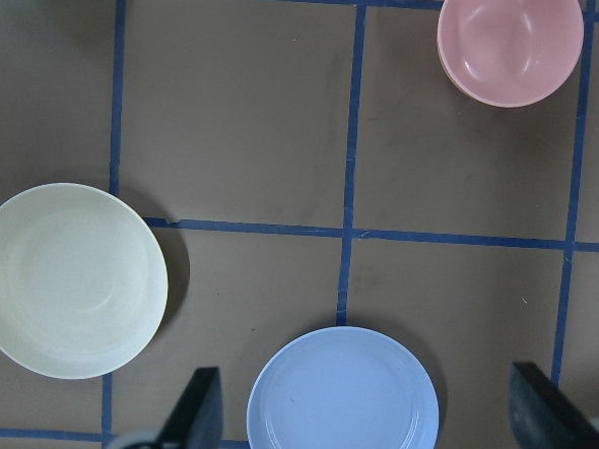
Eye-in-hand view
<question>If the pink plate near (511, 29) were pushed a little toward the right edge of the frame, would it get farther from the centre?</question>
<answer>yes</answer>
<question>Suppose the arm on whichever side of the frame is closer handles the pink plate near (511, 29). Is that the left-side arm?</question>
<answer>no</answer>
